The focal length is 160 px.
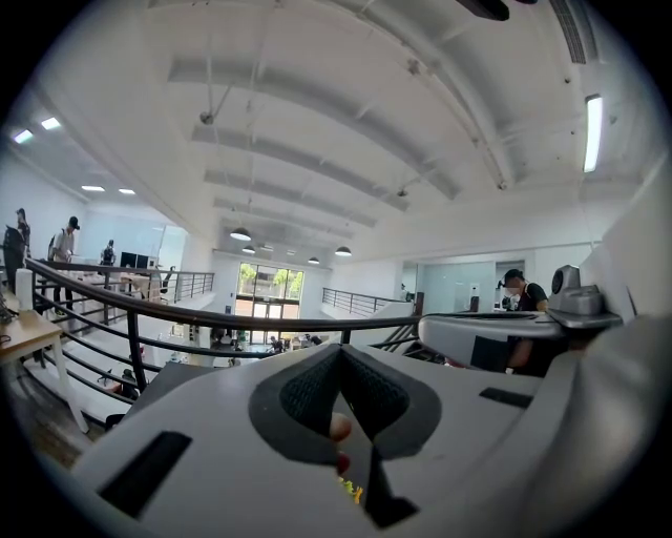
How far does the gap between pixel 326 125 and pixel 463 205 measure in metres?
3.39

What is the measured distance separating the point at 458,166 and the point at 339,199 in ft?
10.28

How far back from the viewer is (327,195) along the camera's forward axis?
435.9cm

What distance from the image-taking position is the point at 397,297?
4816 mm

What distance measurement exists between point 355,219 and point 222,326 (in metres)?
5.06

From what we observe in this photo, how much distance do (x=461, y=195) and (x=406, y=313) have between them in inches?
125.81

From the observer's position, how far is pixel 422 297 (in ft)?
12.53

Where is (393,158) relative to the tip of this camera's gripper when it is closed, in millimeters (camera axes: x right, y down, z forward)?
(1028, -2119, 2477)

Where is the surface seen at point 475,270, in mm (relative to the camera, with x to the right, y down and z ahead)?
(4173, 126, 3976)

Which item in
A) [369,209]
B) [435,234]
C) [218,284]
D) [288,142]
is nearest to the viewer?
[288,142]

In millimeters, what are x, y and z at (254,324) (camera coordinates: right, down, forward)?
(-486, 334, 825)

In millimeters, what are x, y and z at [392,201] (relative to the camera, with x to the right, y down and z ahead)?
(1489, -1824, 4116)

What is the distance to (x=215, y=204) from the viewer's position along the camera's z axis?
4135mm

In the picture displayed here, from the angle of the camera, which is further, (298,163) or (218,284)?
(218,284)

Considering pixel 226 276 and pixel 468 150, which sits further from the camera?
pixel 226 276

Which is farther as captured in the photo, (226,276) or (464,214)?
(226,276)

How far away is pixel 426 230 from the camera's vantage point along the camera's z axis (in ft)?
12.87

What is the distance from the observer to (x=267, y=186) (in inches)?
152.97

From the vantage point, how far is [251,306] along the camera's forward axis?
22.459 ft

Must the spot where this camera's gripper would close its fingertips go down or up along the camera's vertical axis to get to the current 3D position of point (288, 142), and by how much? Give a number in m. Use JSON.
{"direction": "up", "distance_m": 2.456}

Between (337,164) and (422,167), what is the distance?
1.76 meters

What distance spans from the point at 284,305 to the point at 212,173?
6.06 metres

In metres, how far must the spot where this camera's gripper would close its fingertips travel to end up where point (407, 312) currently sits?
4.31

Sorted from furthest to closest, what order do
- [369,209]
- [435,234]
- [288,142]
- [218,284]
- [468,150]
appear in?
[218,284] > [369,209] > [435,234] > [288,142] > [468,150]

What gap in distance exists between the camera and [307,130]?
225.0 centimetres

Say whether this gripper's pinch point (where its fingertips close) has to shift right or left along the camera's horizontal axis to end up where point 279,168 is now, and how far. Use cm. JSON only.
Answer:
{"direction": "left", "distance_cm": 139.2}

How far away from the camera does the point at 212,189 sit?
3.61m
